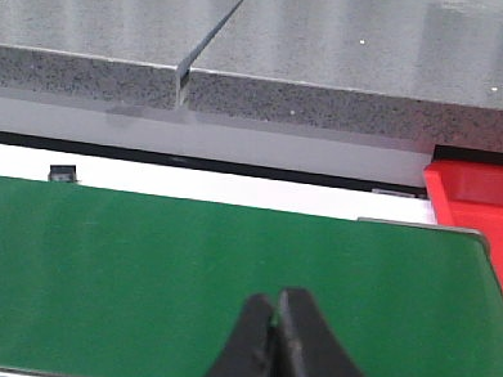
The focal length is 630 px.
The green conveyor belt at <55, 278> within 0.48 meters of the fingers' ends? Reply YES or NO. YES
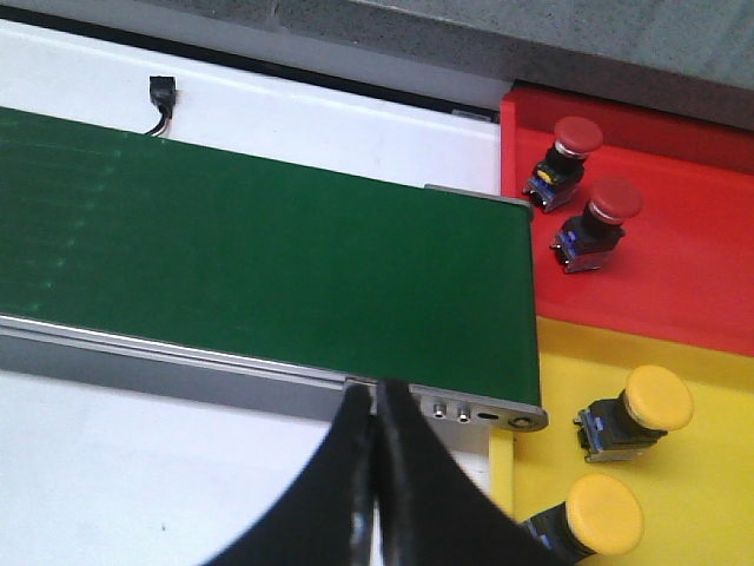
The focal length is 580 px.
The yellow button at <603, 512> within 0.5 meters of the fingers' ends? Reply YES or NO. YES
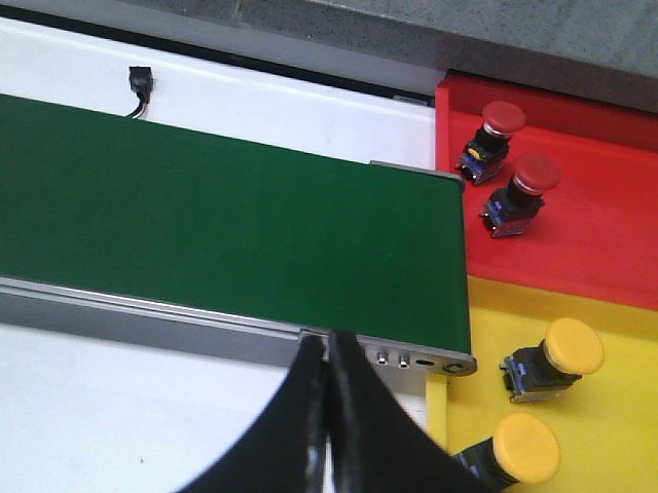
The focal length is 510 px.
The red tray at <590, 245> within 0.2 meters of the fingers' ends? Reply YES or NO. NO
